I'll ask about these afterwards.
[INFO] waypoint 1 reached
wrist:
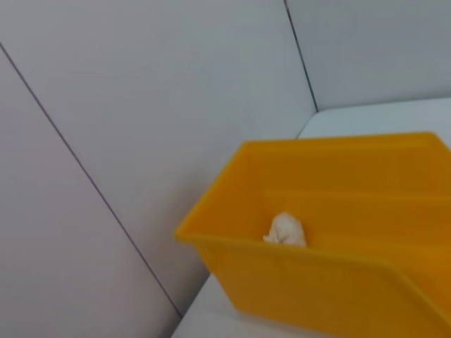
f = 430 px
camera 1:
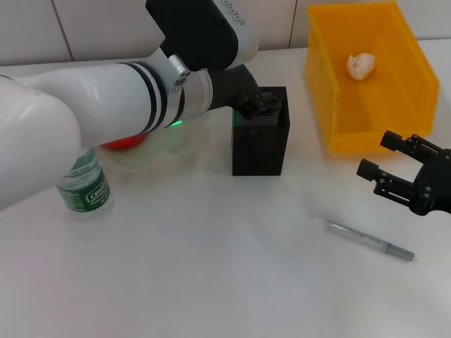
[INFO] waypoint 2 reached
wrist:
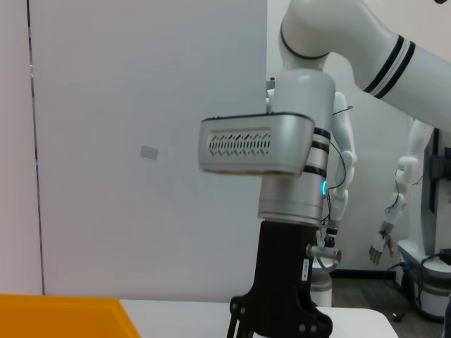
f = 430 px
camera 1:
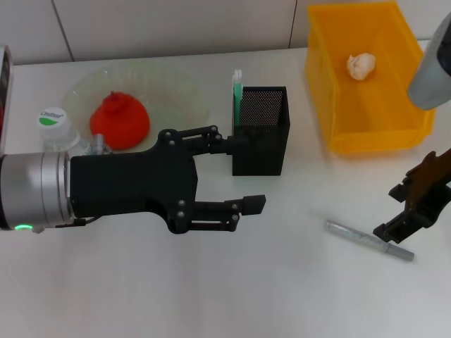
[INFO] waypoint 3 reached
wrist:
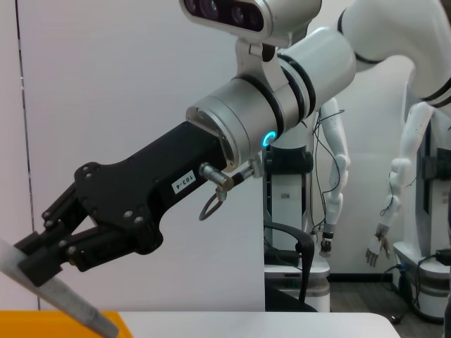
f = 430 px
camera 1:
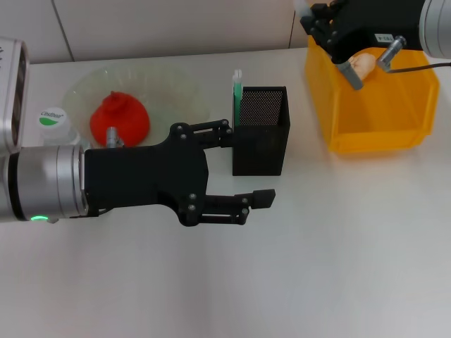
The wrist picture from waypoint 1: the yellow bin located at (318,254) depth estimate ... 29 cm
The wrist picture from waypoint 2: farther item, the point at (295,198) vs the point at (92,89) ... The point at (92,89)
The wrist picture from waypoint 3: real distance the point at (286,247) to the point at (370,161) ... 77 cm
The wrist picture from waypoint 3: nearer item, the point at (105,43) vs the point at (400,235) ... The point at (105,43)
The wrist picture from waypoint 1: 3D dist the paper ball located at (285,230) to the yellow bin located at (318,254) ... 16 cm
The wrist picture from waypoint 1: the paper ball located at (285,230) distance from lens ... 45 cm
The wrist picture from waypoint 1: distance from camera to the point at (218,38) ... 52 cm
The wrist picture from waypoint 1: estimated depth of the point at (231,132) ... 55 cm
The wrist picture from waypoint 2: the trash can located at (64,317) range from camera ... 48 cm
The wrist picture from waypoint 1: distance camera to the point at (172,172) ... 47 cm
